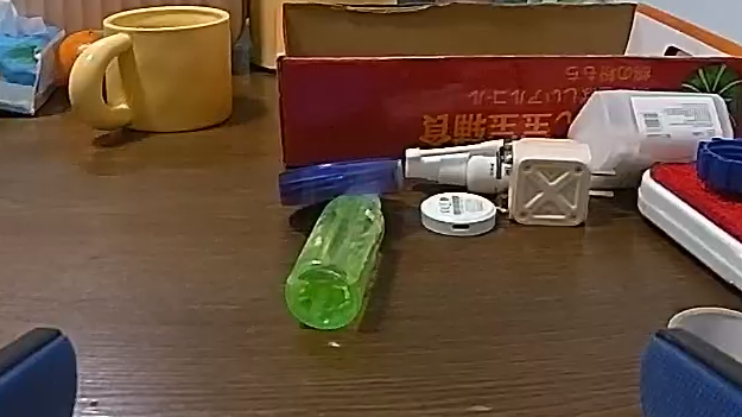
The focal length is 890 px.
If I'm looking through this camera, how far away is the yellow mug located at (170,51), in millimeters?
around 613 mm

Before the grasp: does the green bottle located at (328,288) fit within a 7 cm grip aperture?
yes

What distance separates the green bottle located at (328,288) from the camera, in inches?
around 14.4 in

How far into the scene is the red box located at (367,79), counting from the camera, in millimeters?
around 543 mm

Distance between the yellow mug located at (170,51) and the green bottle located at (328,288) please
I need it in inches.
around 11.8 in

